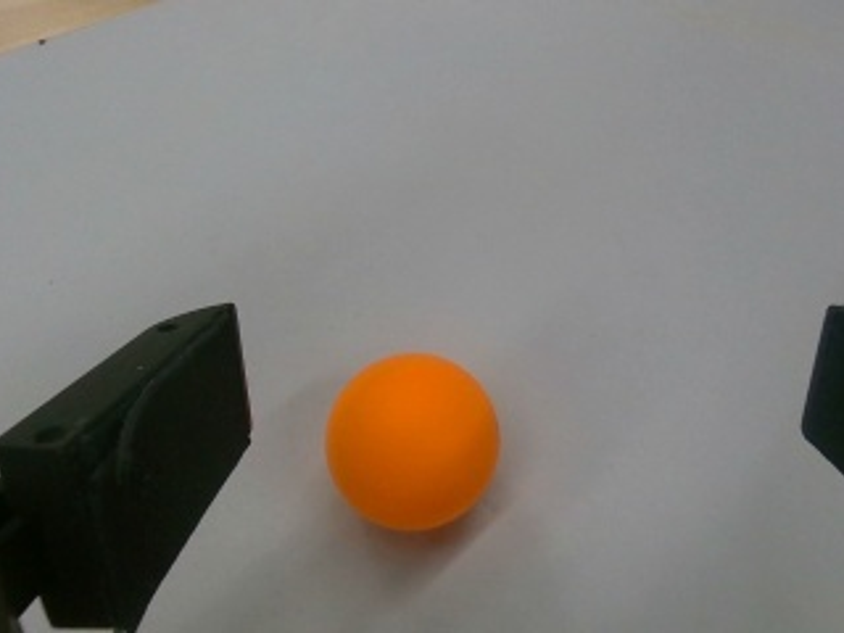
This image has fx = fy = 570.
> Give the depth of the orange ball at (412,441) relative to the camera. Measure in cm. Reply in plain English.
12.1 cm or so.
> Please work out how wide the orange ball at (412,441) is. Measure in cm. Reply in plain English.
I'd estimate 3.8 cm.
